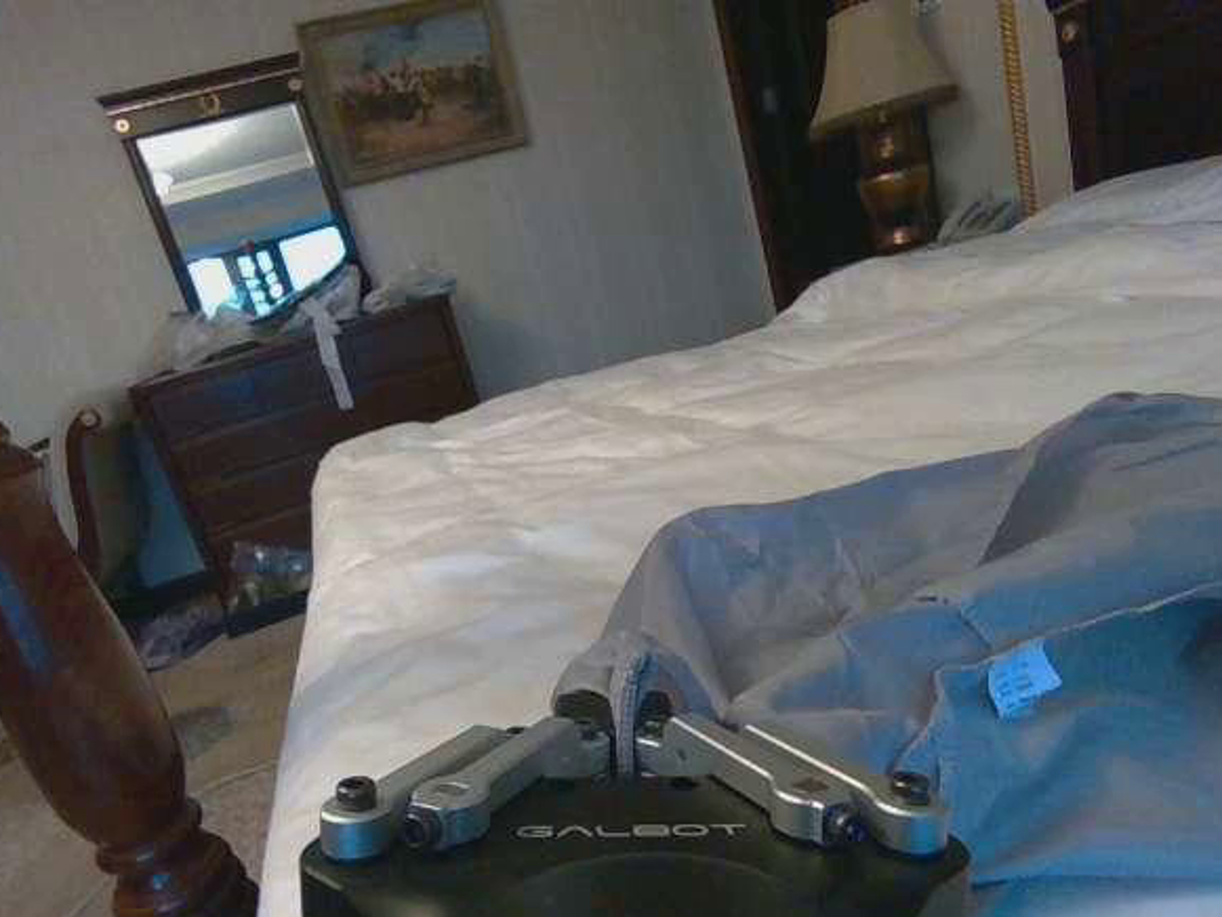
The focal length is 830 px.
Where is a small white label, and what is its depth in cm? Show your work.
Pixel: (1023, 674)
Opposite edges: (1008, 655), (1032, 702)
Apparent span = sqrt((1032 - 1008)^2 + (702 - 655)^2) = 53 px
Physical span ≈ 1.7 cm
Depth = focal length * physical span / apparent span = 830 * 1.7 / 53 = 26.6 cm
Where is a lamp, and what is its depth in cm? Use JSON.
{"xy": [882, 74], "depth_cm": 239.1}
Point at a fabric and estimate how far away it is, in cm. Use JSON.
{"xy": [480, 537], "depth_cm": 77.3}
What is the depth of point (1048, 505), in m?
0.409
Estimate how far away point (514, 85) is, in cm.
347.9
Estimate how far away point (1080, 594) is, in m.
0.308
